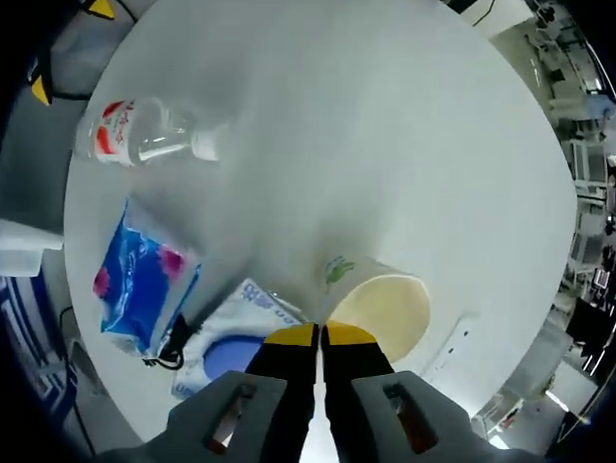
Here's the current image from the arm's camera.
Between the spot at pixel (376, 206) and the spot at pixel (302, 303), how far is it? In cm, please.

10.9 cm.

Depth reading at the spot at pixel (463, 282)? In cm, please.

20.4 cm.

Depth to the spot at pixel (376, 206), please. In cm, please.

17.5 cm.

What's the as-the-crow-flies distance from the spot at pixel (463, 282) to the spot at pixel (379, 150)? In cm, please.

19.0 cm.

